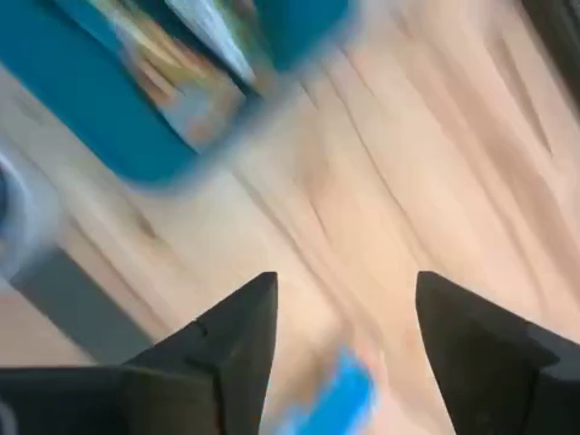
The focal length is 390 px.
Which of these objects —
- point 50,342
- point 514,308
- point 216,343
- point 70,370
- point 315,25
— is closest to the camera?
point 70,370

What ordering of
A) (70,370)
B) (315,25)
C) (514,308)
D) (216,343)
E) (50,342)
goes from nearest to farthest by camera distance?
(70,370) → (216,343) → (50,342) → (315,25) → (514,308)

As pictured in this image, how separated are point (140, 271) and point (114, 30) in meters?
0.118

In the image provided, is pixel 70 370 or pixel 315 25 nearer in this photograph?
pixel 70 370

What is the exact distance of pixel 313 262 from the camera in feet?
0.755

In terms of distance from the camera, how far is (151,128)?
0.204m

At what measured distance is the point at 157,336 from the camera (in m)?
0.207

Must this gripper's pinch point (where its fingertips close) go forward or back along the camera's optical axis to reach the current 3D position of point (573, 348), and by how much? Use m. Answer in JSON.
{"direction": "back", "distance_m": 0.046}

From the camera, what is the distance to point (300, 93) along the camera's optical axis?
9.21 inches

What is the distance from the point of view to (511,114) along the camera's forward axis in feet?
0.902

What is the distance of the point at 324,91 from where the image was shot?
0.238 metres

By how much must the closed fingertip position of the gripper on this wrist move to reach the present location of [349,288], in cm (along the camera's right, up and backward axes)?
(2.0, -2.3, -12.7)

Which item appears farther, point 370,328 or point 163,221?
point 370,328

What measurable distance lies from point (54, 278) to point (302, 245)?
12.7cm

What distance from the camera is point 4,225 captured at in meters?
0.182

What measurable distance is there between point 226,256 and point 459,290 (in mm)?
147

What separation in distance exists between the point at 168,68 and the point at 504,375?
0.186 meters

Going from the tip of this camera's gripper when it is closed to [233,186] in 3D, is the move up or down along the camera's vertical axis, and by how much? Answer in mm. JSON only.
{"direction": "up", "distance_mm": 36}

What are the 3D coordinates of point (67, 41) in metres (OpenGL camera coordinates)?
(-0.107, 0.085, -0.193)

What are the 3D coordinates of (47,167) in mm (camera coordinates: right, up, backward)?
(-118, 24, -197)

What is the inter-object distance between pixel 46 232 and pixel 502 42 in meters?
0.311

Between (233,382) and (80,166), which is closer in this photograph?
(233,382)

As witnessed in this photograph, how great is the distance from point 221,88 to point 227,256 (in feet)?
0.289

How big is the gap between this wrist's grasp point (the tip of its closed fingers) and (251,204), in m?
0.122

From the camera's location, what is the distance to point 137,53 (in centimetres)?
19.0

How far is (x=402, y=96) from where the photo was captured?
0.252 metres

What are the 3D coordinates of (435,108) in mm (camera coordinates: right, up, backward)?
(97, 73, -258)
